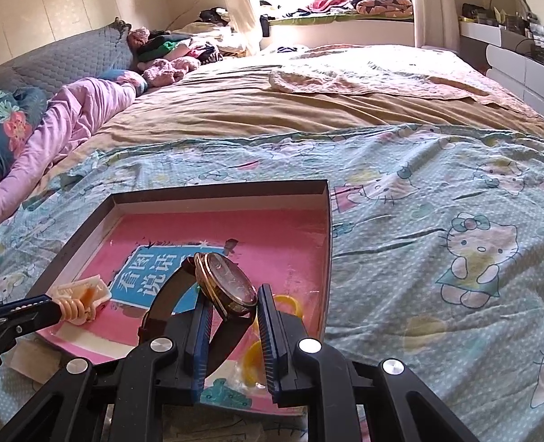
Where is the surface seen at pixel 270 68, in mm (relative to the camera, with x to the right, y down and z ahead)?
(10, -656, 1068)

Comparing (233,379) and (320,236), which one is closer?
(233,379)

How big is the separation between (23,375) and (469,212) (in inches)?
20.17

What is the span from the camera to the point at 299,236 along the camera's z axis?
278mm

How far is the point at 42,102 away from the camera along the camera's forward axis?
1.987 ft

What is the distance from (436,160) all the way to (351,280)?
0.24 meters

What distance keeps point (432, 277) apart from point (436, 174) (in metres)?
0.17

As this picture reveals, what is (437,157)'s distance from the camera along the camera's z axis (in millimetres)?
344

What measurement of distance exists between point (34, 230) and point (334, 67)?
1.03 meters

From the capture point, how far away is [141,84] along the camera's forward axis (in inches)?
49.47

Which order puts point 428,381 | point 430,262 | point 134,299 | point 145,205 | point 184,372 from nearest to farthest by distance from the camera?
1. point 184,372
2. point 428,381
3. point 430,262
4. point 134,299
5. point 145,205

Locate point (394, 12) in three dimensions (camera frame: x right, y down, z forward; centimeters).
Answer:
(121.9, -190.5, 183.1)

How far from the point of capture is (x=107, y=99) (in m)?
0.94

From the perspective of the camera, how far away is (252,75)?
3.264ft

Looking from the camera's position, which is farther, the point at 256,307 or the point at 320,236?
the point at 320,236

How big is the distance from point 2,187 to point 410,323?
857 mm

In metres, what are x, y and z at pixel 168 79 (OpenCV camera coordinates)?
(-0.542, -0.783, 1.297)

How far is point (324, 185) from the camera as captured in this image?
28.7 cm

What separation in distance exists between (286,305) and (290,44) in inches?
109.56

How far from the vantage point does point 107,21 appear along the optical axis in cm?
156.3

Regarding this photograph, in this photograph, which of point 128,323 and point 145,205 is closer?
point 128,323

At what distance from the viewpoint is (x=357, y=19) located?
200.8 centimetres

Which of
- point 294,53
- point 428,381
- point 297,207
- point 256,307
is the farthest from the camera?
point 294,53
